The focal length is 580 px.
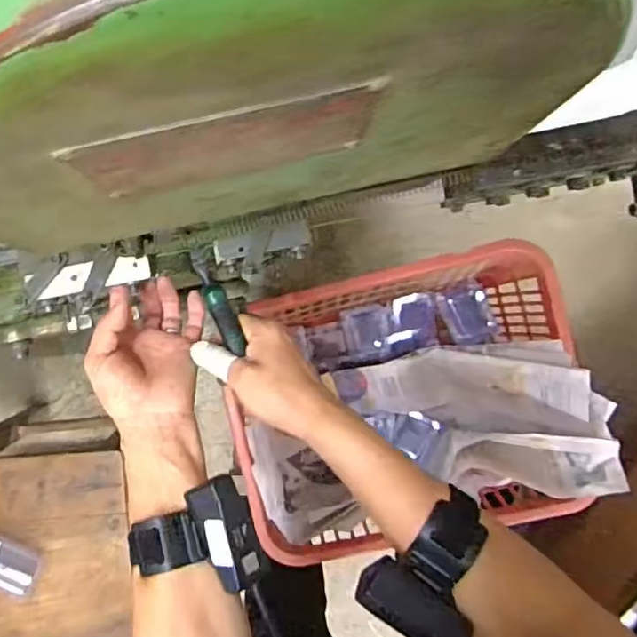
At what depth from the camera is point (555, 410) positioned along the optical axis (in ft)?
2.735

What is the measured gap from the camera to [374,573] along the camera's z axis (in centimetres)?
40.9

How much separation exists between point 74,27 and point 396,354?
83.7 cm

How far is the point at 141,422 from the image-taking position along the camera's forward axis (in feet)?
1.336

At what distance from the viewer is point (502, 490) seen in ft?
3.046

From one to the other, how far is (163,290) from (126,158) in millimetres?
267

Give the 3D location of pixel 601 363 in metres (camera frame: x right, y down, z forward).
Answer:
(0.573, 0.091, 1.359)

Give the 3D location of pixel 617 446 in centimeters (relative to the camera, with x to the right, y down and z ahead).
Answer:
(36.7, 16.2, 83.0)

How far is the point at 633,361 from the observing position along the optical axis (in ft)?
4.334

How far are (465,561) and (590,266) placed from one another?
3.443 ft

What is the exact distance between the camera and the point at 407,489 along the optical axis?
1.369ft

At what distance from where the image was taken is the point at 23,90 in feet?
0.524

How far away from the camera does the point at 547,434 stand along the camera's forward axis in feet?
2.842

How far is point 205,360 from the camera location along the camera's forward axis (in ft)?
1.453

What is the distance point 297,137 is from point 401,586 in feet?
1.004

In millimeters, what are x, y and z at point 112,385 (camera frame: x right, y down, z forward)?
(-156, 48, 408)

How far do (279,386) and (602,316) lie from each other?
110.2 centimetres

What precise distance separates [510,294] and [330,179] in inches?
26.50
